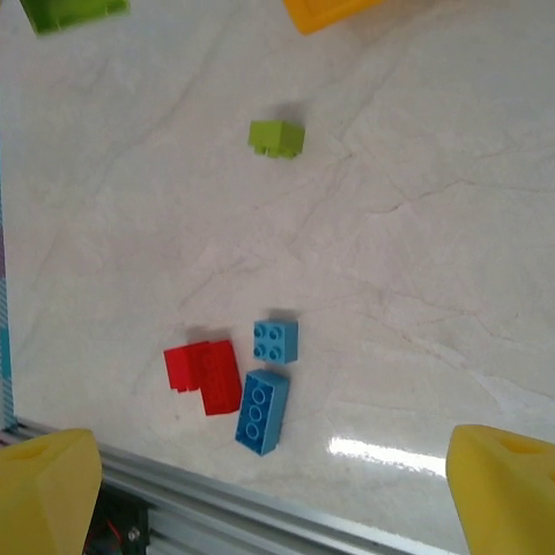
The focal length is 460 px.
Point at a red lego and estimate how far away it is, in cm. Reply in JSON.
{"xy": [183, 359], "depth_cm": 41.6}
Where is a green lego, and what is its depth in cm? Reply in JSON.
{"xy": [275, 139], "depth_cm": 34.4}
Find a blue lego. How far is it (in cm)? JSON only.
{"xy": [265, 387], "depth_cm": 37.6}
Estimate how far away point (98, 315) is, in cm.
56.1
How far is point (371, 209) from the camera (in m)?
0.330
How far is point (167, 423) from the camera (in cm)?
48.4
